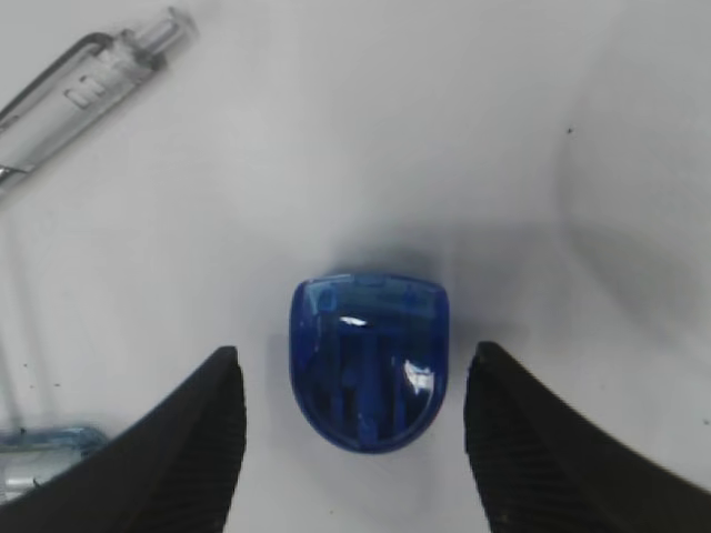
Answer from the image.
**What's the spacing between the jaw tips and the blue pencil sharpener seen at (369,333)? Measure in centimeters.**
0.7

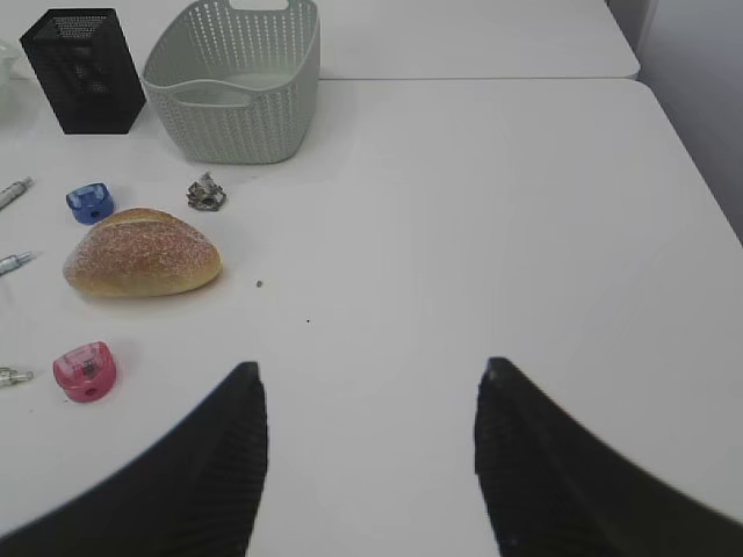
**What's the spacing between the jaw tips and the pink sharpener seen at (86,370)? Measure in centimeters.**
34.5

